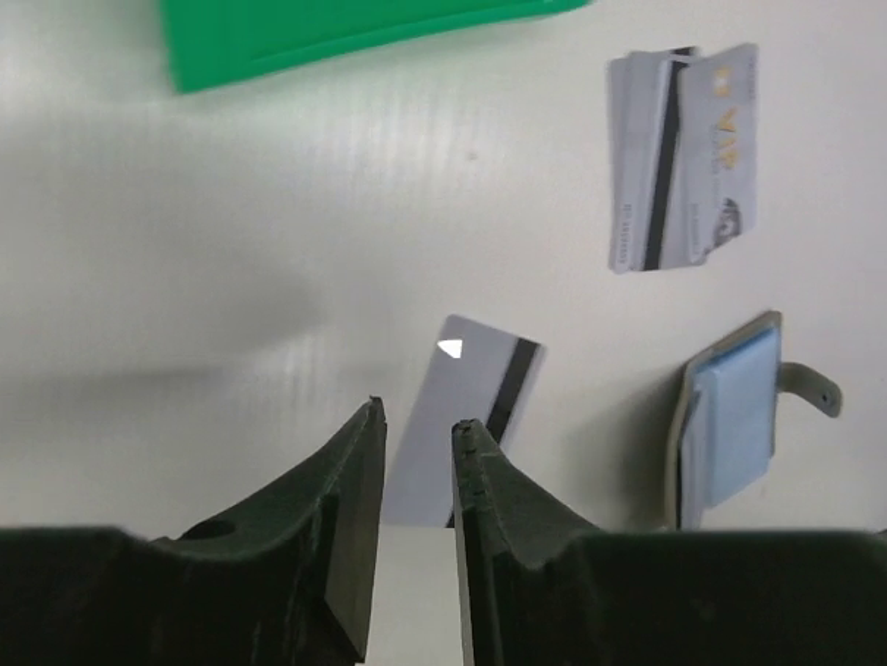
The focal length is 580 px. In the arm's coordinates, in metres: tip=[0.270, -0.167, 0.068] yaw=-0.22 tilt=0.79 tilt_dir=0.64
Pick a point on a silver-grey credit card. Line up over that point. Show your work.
Silver-grey credit card: at (481, 367)
Spot straight below the gripper: (339, 375)
Error right in the picture ~ 0.058 m
Error up in the picture ~ -0.008 m
Picture right, in the arm's axes = (cos(yaw), sin(yaw)) = (cos(-0.22), sin(-0.22)) = (0.976, -0.218)
Picture up, in the arm's axes = (-sin(yaw), cos(yaw)) = (0.218, 0.976)
Move = error right * picture right + error up * picture up = 0.058 * (0.976, -0.218) + (-0.008) * (0.218, 0.976) = (0.055, -0.020) m
Target = tip + move = (0.270, -0.167) + (0.055, -0.020) = (0.325, -0.187) m
Distance to move = sqrt(0.055**2 + (-0.020)**2) = 0.059 m
Lined up to begin with (within 0.02 m)? 0.059 >= 0.02, so no
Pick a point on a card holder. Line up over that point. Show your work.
Card holder: at (723, 432)
Spot straight below the gripper: (339, 375)
Error right in the picture ~ 0.219 m
Error up in the picture ~ -0.073 m
Picture right, in the arm's axes = (cos(yaw), sin(yaw)) = (cos(-0.22), sin(-0.22)) = (0.976, -0.218)
Picture up, in the arm's axes = (-sin(yaw), cos(yaw)) = (0.218, 0.976)
Move = error right * picture right + error up * picture up = 0.219 * (0.976, -0.218) + (-0.073) * (0.218, 0.976) = (0.198, -0.119) m
Target = tip + move = (0.270, -0.167) + (0.198, -0.119) = (0.468, -0.286) m
Distance to move = sqrt(0.198**2 + (-0.119)**2) = 0.231 m
Lined up to begin with (within 0.02 m)? 0.231 >= 0.02, so no
